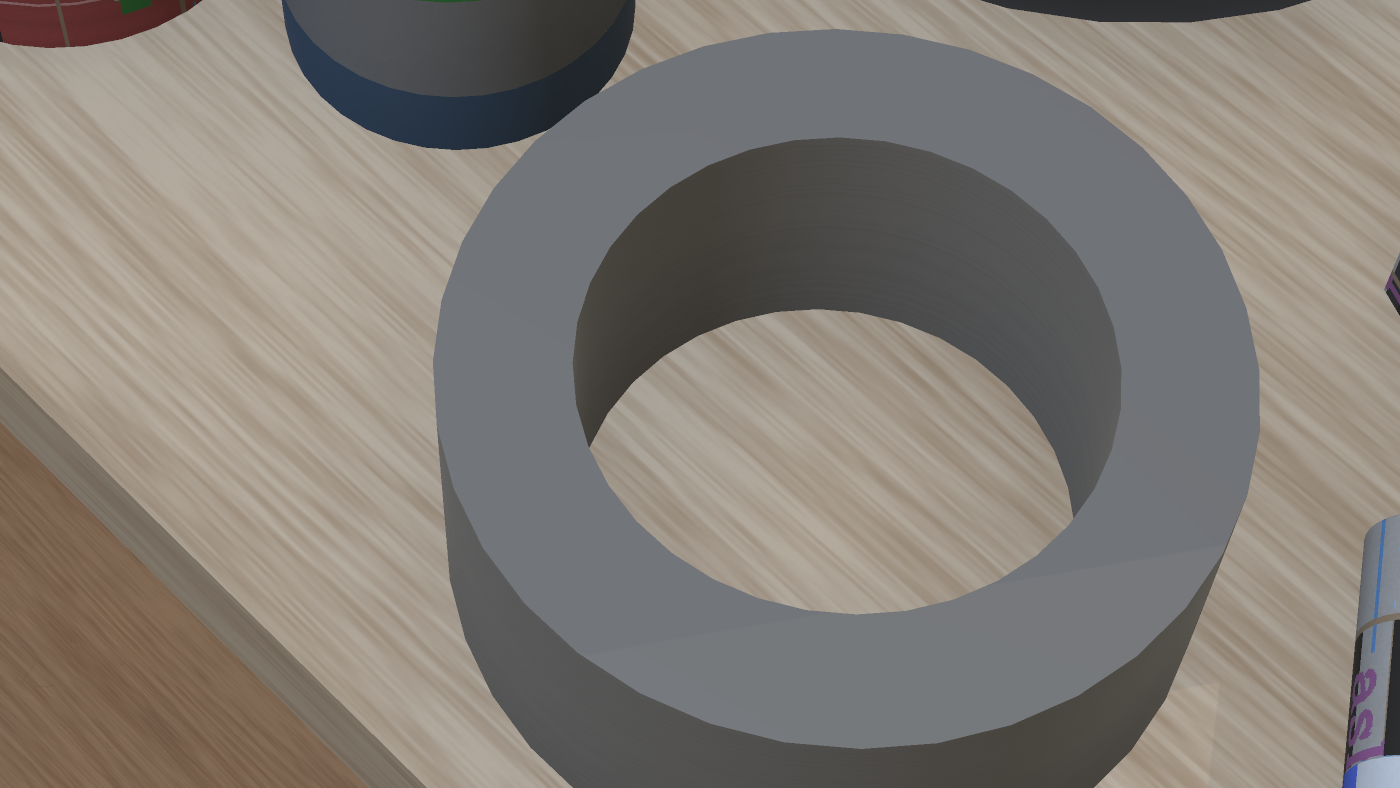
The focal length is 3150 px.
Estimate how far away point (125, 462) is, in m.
0.479
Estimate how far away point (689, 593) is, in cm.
41.8
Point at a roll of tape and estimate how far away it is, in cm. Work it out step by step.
Position in the image: (885, 229)
Edge pixels: (436, 408), (1259, 408)
Size in the image = 1259 − 436 = 823 px
Real size ≈ 11.3 cm
Distance from the camera = focal length × real size ÷ size in the image = 3150 × 11.3 ÷ 823 = 43.3 cm
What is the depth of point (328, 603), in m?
0.468
